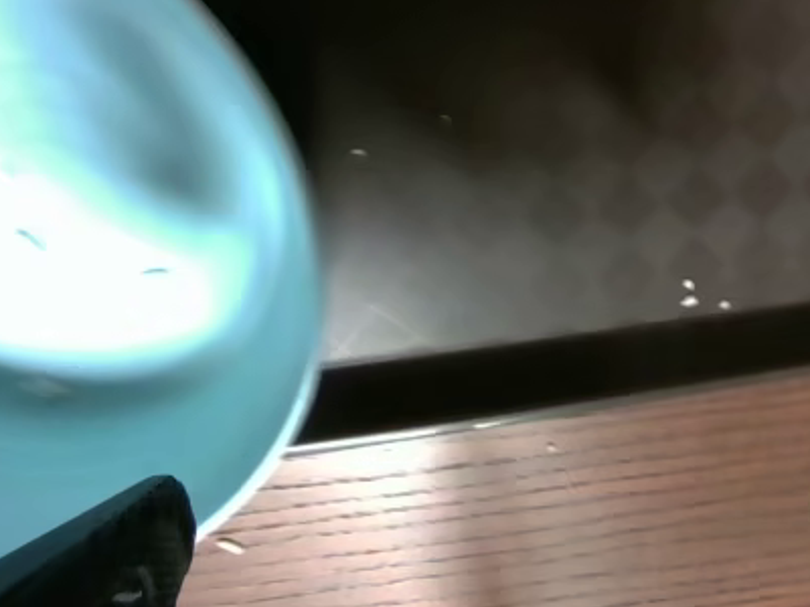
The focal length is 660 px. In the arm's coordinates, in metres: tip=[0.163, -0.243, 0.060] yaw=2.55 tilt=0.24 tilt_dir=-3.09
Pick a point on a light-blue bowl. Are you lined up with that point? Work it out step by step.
Light-blue bowl: at (88, 282)
Going straight down, the gripper lands at: (446, 326)
Offset right in the image ≈ -0.078 m
Offset up in the image ≈ 0.015 m
Image right, in the arm's axes = (cos(yaw), sin(yaw)) = (cos(2.55), sin(2.55)) = (-0.830, 0.558)
Image up, in the arm's axes = (-sin(yaw), cos(yaw)) = (-0.558, -0.830)
Move = offset right · image right + offset up · image up = -0.078 · (-0.830, 0.558) + 0.015 · (-0.558, -0.830) = (0.056, -0.056) m
New position = tip + move = (0.163, -0.243) + (0.056, -0.056) = (0.219, -0.299) m
Distance to move = √(0.056² + (-0.056)²) = 0.079 m
Lined up (within 0.02 m)? 0.079 ≥ 0.02, so no
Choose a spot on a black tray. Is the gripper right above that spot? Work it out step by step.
Black tray: at (665, 187)
Going straight down, the gripper lands at: (446, 326)
Offset right in the image ≈ 0.053 m
Offset up in the image ≈ 0.033 m
Image right, in the arm's axes = (cos(yaw), sin(yaw)) = (cos(2.55), sin(2.55)) = (-0.830, 0.558)
Image up, in the arm's axes = (-sin(yaw), cos(yaw)) = (-0.558, -0.830)
Move = offset right · image right + offset up · image up = 0.053 · (-0.830, 0.558) + 0.033 · (-0.558, -0.830) = (-0.062, 0.002) m
New position = tip + move = (0.163, -0.243) + (-0.062, 0.002) = (0.101, -0.241) m
Distance to move = √((-0.062)² + 0.002²) = 0.062 m
Lined up (within 0.02 m)? 0.062 ≥ 0.02, so no
